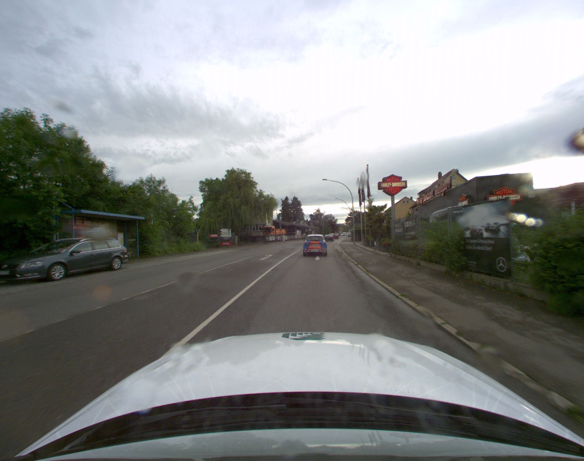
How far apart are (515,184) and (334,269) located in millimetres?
12778

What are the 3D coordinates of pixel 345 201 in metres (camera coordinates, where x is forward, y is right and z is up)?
(61.94, 12.74, 6.80)

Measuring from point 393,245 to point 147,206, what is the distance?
17185mm

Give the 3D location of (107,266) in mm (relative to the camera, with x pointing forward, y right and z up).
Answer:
(11686, -8113, -1567)

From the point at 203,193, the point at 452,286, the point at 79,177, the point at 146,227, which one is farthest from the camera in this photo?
the point at 203,193

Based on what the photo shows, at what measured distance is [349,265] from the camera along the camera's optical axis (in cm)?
1198

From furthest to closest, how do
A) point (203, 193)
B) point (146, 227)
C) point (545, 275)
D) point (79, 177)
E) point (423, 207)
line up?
1. point (203, 193)
2. point (423, 207)
3. point (146, 227)
4. point (79, 177)
5. point (545, 275)

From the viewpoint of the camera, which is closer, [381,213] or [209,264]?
[209,264]

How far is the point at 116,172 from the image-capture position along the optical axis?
1831cm

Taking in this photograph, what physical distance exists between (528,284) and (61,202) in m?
21.0

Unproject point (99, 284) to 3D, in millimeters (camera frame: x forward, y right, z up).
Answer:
(8232, -5955, -1666)

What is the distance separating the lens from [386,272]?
9.18 metres

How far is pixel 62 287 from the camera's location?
25.5 feet

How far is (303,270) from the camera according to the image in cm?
1070

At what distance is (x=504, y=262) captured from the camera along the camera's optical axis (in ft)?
19.3

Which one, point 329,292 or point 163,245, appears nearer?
point 329,292

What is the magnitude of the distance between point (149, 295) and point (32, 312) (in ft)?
6.64

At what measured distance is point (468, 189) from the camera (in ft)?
55.6

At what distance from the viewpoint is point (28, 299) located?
638 centimetres

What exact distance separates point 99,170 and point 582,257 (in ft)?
70.2

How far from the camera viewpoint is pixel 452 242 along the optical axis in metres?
7.44

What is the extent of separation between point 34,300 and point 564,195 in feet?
36.7
